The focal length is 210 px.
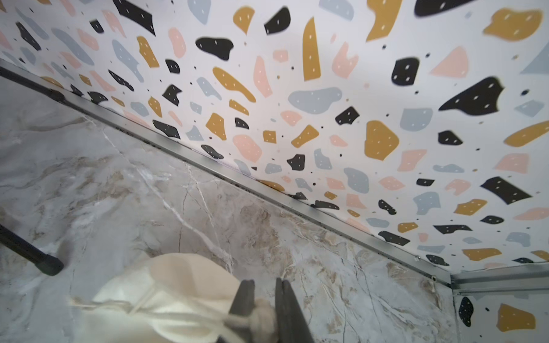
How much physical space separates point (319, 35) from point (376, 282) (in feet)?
1.266

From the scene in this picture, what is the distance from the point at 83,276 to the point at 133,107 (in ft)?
0.923

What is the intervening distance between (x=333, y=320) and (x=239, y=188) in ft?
0.858

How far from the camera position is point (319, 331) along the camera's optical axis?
31.5 centimetres

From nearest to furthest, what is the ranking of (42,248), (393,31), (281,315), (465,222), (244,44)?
1. (281,315)
2. (393,31)
3. (244,44)
4. (42,248)
5. (465,222)

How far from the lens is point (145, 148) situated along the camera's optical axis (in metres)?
0.381

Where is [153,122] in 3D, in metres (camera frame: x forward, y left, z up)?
(0.409, 0.248, 0.094)

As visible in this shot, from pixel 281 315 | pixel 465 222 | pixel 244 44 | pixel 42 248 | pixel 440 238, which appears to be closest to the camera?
pixel 281 315

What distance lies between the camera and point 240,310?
0.237ft

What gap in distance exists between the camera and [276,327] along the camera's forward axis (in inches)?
2.76

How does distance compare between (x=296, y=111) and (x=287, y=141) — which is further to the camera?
(x=287, y=141)

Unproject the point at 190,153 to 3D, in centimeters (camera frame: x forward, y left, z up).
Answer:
(41.2, 17.2, 3.3)

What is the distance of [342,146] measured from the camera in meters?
0.306

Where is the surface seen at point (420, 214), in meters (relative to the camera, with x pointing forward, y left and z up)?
(0.362, -0.249, -0.069)

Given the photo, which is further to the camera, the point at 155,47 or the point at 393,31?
the point at 155,47

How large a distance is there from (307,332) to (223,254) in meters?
0.292

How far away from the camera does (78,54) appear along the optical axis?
1.092 ft

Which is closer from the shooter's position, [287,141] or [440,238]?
[287,141]

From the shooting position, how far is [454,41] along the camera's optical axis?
0.185m

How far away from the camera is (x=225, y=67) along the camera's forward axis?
0.270 m

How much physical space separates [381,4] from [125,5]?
0.290m

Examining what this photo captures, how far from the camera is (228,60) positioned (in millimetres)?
260

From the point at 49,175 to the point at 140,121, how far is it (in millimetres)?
168
